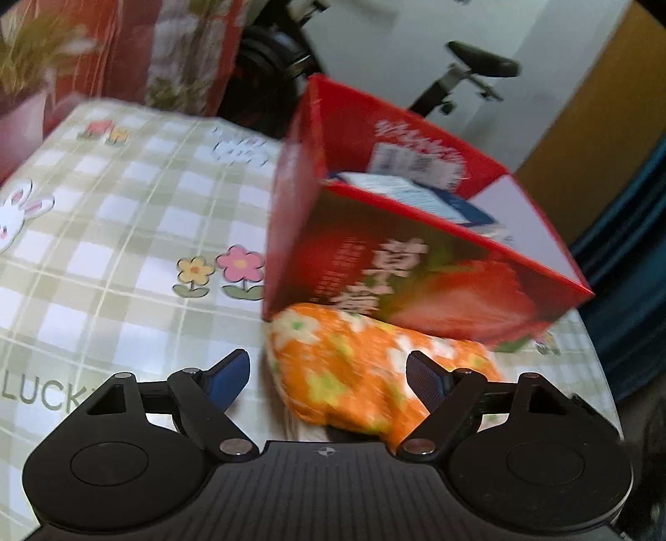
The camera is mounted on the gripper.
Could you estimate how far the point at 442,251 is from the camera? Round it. approx. 18 centimetres
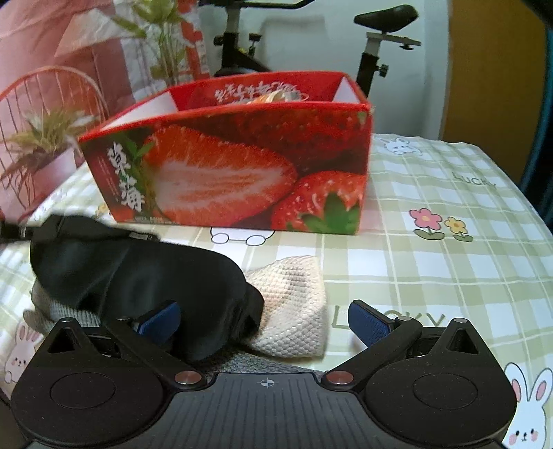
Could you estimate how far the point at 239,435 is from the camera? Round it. approx. 4 centimetres
